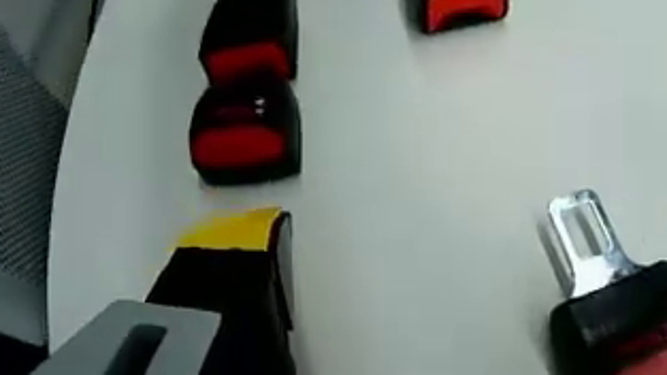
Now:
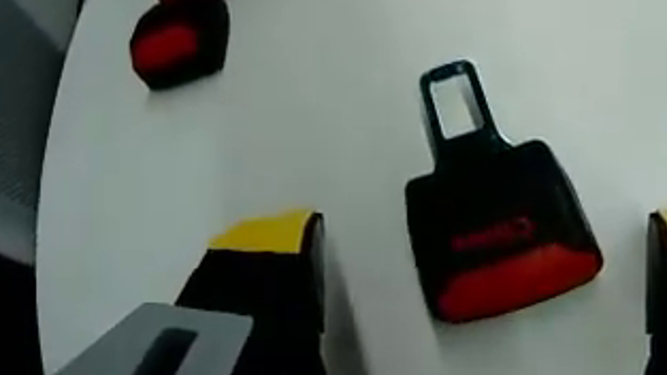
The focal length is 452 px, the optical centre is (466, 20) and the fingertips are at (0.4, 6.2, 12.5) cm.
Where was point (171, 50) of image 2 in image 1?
[248, 151]
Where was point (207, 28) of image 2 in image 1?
[285, 130]
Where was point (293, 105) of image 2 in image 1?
[396, 225]
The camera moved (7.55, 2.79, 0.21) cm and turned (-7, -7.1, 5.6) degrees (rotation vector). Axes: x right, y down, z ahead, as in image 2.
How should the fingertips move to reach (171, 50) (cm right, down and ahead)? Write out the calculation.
Same point in image 1: (248, 151)
Lens distortion: too large to triangulate
Depth by eye ≈ 18.5 cm
Right of the camera ≈ -14.3 cm
Down from the camera ≈ 1.4 cm
From the fingertips = (right, down, depth) − fingertips = (-14.3, 1.4, 18.5) − (0.4, 6.2, 12.5) = (-14.7, -4.8, 6.0) cm
Would the fingertips close on that exact spot? no
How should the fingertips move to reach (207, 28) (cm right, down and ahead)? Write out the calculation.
Same point in image 1: (285, 130)
Lens distortion: too large to triangulate
Depth by eye ≈ 19.6 cm
Right of the camera ≈ -12.7 cm
Down from the camera ≈ 0.4 cm
From the fingertips = (right, down, depth) − fingertips = (-12.7, 0.4, 19.6) − (0.4, 6.2, 12.5) = (-13.1, -5.8, 7.1) cm
Would the fingertips close on that exact spot? no
